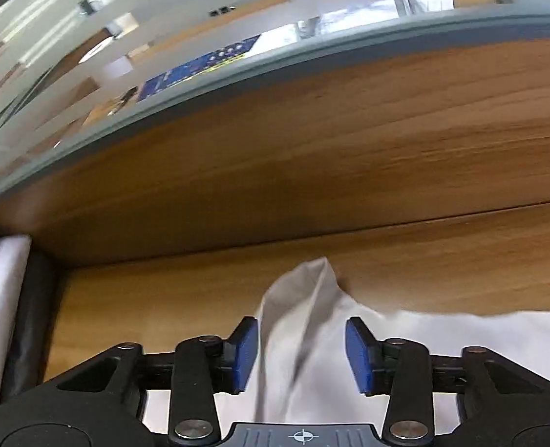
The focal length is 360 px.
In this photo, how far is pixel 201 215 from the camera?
0.290 m

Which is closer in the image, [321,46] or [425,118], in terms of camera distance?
[321,46]

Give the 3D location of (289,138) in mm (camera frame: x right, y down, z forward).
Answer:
(9, -53, 223)

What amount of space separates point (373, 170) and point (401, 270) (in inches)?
2.68

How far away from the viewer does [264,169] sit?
0.247 metres

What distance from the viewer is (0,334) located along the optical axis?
0.926ft

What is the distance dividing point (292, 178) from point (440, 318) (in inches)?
5.25

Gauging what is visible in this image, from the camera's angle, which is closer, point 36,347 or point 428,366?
point 428,366

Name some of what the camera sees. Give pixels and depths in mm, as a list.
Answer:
- dark tray (33,321): 320 mm
- wooden back panel (380,149): 219 mm

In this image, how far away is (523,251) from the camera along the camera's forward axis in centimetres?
19.8

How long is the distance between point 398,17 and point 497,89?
7.2cm

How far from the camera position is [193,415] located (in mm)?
61

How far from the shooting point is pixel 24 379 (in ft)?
0.939

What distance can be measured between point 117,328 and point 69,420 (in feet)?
0.889

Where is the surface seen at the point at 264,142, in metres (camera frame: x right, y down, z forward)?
(-0.007, -0.051, 0.228)

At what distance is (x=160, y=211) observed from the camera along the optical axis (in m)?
0.294

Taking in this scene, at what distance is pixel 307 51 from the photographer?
0.172m

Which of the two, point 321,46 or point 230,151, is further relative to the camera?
point 230,151
